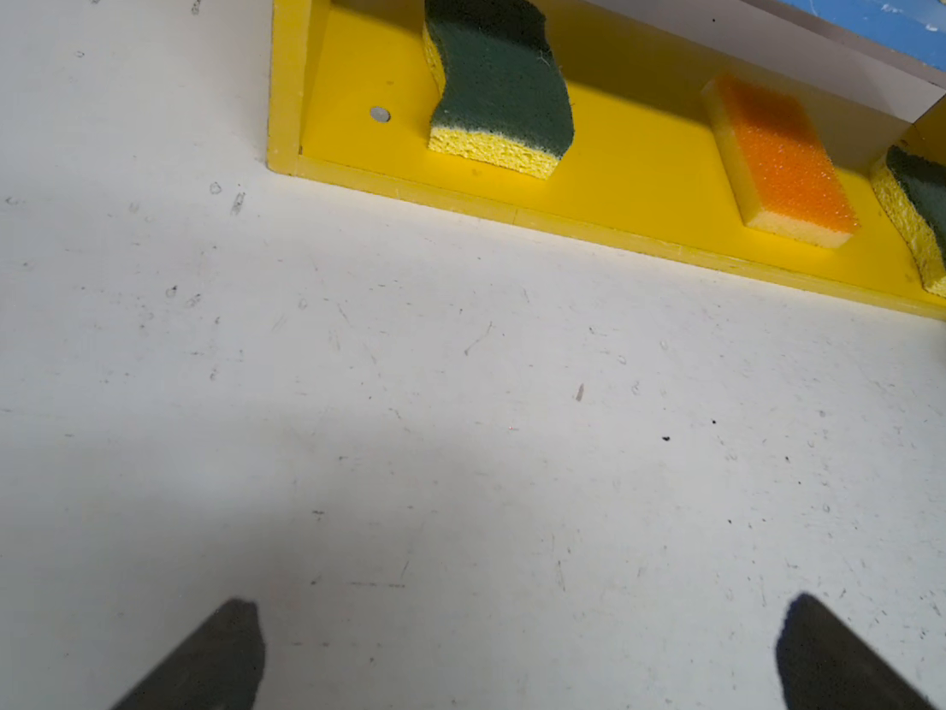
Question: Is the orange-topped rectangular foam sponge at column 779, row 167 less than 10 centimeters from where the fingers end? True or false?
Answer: false

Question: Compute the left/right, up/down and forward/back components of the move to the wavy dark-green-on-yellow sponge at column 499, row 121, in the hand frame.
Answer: left: 0.4 centimeters, up: 3.5 centimeters, forward: 20.9 centimeters

